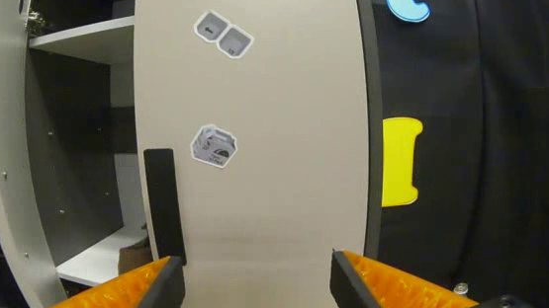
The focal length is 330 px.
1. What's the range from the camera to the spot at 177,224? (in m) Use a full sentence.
From the lens, the spot at 177,224 is about 0.335 metres away.
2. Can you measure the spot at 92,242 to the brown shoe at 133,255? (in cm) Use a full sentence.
The spot at 92,242 and the brown shoe at 133,255 are 22.1 centimetres apart.
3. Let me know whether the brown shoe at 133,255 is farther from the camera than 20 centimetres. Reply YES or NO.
YES.
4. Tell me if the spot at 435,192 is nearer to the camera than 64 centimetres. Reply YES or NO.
NO.
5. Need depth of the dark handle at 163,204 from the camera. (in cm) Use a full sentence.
From the viewpoint of this photo, the dark handle at 163,204 is 33.0 centimetres away.
